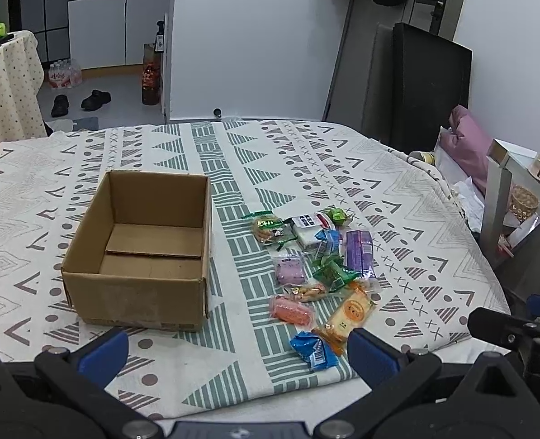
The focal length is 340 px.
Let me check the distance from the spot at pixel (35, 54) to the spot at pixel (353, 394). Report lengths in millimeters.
about 1252 mm

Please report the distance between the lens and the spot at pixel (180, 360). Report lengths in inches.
about 13.6 in

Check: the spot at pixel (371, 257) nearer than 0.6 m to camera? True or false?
true

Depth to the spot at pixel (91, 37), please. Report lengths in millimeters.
about 2165 mm

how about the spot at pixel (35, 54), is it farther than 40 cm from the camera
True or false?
true

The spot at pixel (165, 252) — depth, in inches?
about 17.9 in

